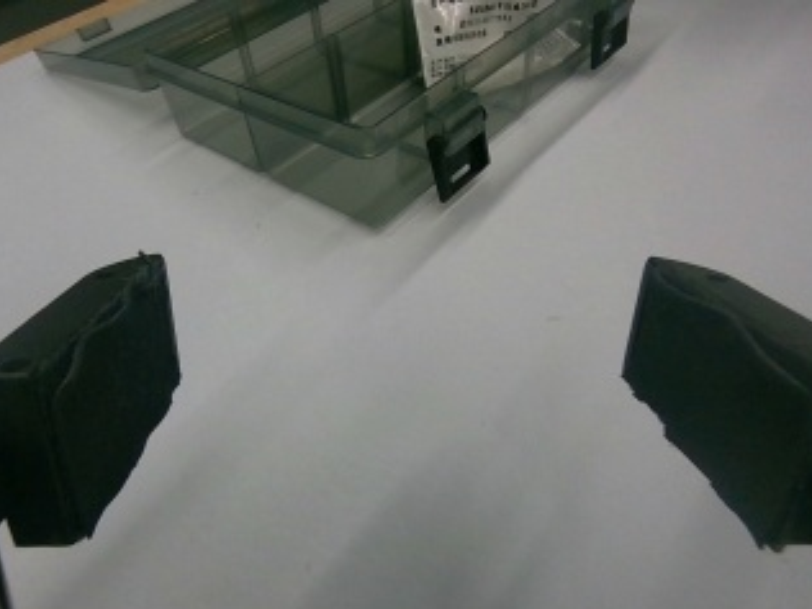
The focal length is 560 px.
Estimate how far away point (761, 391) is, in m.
0.071
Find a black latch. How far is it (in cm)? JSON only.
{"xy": [458, 147], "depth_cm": 19.3}
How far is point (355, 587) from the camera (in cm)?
12.3
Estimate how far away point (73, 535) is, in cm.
7.1
